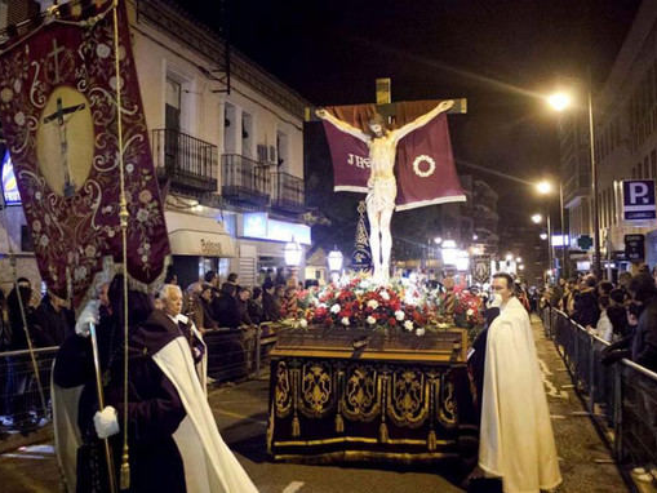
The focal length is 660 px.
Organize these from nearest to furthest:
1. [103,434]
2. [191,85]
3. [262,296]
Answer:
1. [103,434]
2. [262,296]
3. [191,85]

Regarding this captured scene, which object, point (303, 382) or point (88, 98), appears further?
point (303, 382)

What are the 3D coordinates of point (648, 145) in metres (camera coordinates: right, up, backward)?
(13.97, 4.43, -29.56)

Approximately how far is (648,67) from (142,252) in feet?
100.0

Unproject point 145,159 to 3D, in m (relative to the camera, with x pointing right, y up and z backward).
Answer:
(-1.00, 0.47, -3.56)

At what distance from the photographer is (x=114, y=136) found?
3625 millimetres

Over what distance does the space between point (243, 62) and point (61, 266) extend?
19.2m

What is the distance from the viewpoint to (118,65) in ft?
11.6

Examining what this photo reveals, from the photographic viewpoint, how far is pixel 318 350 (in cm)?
713

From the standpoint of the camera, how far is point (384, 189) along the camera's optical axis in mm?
8022

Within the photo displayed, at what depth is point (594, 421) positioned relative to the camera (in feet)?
30.4

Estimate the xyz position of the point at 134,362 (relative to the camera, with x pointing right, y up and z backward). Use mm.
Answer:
(-1094, -652, -3699)

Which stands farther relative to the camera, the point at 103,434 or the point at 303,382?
the point at 303,382

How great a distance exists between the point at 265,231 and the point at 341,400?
16540mm

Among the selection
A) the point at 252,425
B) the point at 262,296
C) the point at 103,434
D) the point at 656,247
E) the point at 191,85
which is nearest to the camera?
the point at 103,434

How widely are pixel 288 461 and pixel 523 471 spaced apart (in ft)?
7.93

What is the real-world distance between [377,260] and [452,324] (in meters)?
1.43

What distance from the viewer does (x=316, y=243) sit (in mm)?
33315

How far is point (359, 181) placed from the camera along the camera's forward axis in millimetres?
8711

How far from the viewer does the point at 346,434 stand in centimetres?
701

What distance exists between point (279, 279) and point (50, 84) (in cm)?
1803

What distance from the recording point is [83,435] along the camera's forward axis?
375 centimetres

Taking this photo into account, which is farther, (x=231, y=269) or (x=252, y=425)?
(x=231, y=269)
